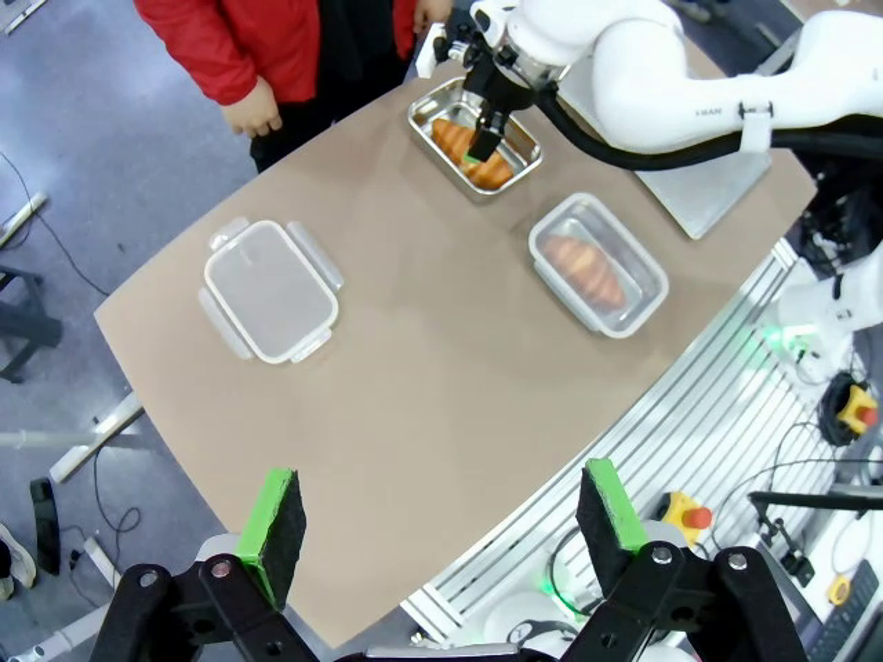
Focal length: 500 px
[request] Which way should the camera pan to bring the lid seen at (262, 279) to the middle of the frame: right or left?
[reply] Left
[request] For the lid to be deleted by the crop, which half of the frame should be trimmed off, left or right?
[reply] Left
